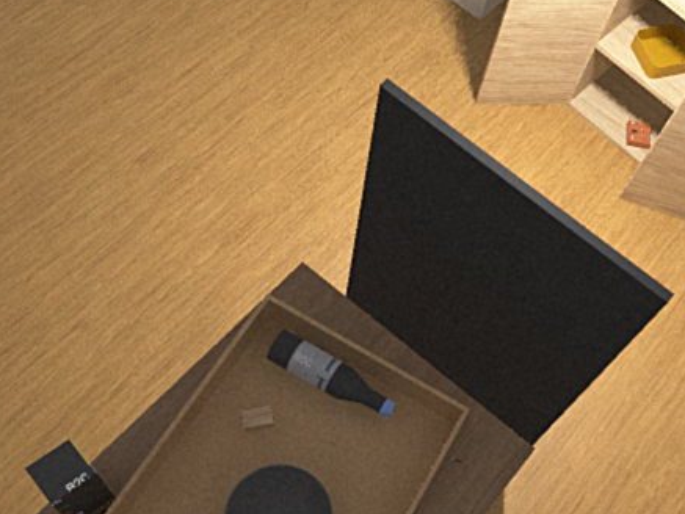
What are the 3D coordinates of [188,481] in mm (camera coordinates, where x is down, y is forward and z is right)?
(366, 1391, -249)

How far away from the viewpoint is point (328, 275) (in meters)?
2.431

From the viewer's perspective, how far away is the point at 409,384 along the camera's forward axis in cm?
144.2

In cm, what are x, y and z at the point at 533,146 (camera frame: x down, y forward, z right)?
(-35.2, 270.8, 60.8)

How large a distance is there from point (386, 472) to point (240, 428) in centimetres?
25.6

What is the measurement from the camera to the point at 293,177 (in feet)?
8.464

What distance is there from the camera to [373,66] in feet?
9.216

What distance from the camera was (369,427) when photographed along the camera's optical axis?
1456mm

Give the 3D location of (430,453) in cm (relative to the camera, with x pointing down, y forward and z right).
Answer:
(33.8, 143.9, 15.0)

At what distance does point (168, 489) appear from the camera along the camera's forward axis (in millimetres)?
1383

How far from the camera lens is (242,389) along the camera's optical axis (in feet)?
4.837

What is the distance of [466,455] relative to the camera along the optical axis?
144.5 centimetres

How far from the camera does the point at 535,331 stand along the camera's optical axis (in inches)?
61.40

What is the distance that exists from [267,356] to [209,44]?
1587mm
